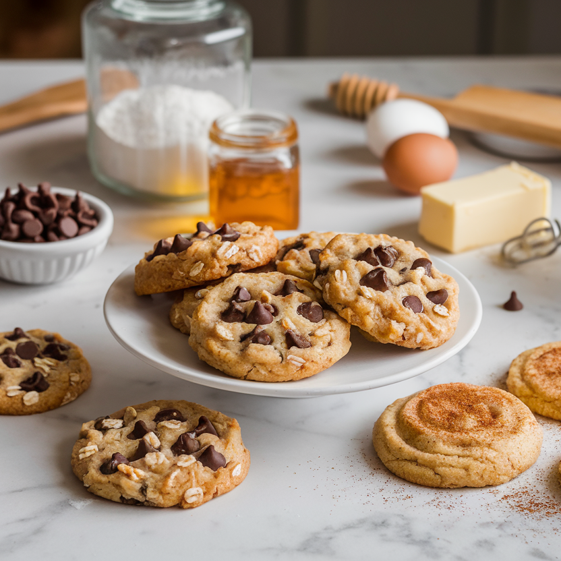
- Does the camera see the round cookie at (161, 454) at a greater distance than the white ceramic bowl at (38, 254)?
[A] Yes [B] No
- B
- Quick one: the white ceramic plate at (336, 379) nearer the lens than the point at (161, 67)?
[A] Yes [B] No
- A
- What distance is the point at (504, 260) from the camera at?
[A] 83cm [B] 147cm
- A
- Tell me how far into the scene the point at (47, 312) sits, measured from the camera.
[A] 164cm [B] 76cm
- B
